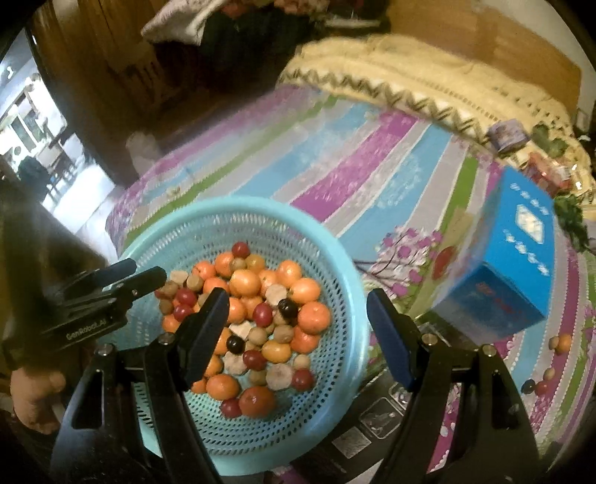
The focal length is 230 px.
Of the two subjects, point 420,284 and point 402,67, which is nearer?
point 420,284

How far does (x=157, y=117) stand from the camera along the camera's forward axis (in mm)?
1050

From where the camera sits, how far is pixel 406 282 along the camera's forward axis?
12.15 inches

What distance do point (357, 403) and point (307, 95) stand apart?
2.679 ft

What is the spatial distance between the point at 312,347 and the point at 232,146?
521mm

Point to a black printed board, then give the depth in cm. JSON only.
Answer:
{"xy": [373, 421], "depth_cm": 14.3}

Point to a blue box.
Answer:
(503,268)

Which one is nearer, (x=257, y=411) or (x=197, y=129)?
(x=257, y=411)

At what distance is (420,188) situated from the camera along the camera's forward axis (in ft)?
1.332

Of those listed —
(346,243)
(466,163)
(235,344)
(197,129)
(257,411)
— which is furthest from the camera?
(197,129)

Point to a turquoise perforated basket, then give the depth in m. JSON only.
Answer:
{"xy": [346, 283], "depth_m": 0.225}

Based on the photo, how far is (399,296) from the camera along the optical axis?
0.972ft

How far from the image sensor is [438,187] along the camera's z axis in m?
0.400

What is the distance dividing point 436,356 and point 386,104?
74.0 centimetres

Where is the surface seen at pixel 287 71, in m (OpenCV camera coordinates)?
(-0.029, -0.689, 0.773)

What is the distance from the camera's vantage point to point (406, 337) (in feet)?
0.244

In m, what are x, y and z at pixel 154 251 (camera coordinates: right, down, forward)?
(-0.217, 0.023, 0.308)

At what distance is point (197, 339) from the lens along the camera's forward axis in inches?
2.87

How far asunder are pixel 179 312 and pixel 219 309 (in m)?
0.225

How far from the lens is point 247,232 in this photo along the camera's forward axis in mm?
336
